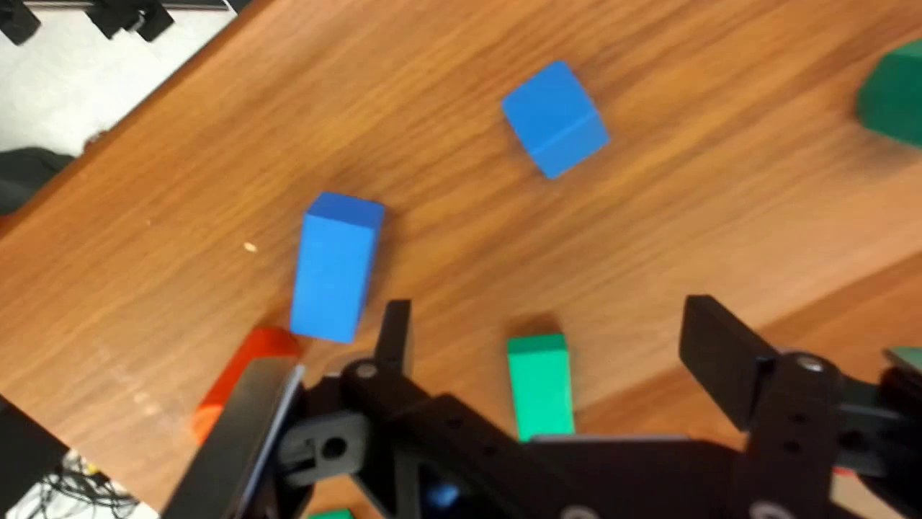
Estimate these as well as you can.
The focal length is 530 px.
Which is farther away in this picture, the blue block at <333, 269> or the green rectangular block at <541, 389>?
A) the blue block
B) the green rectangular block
B

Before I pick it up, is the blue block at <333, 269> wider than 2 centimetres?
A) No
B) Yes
B

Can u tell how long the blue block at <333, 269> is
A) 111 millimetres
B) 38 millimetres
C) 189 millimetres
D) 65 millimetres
D

